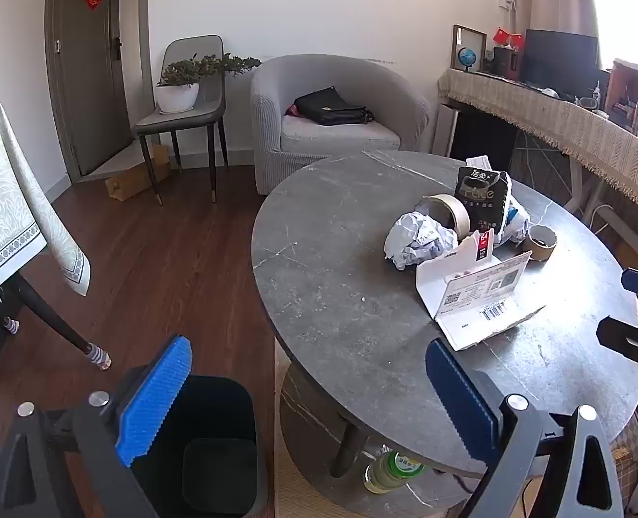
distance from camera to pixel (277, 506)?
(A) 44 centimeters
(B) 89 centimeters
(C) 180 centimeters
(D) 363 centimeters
A
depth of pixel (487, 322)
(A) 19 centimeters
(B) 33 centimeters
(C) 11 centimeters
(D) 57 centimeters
A
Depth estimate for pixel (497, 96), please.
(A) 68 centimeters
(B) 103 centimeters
B
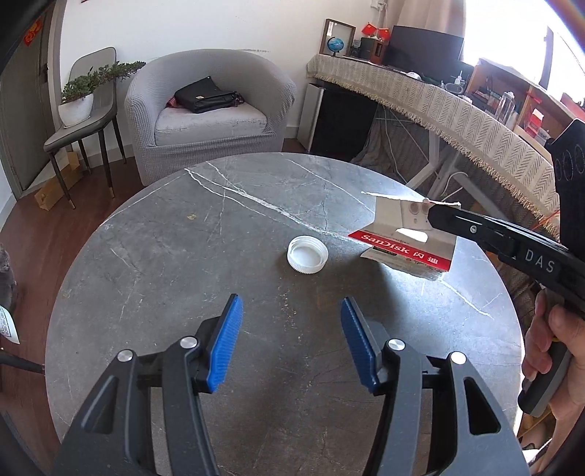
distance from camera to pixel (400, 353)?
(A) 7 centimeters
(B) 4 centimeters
A
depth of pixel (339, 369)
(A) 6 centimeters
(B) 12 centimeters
B
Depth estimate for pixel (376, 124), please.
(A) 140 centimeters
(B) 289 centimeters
A
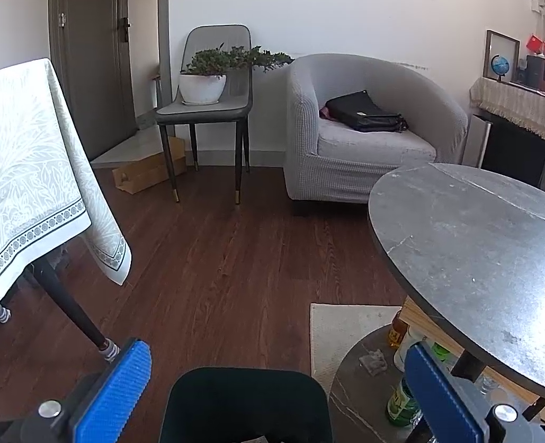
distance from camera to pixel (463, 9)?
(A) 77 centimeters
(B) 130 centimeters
B
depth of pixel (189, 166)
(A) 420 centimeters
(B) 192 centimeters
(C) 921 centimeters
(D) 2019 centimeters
B
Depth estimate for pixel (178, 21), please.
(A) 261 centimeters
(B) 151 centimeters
B
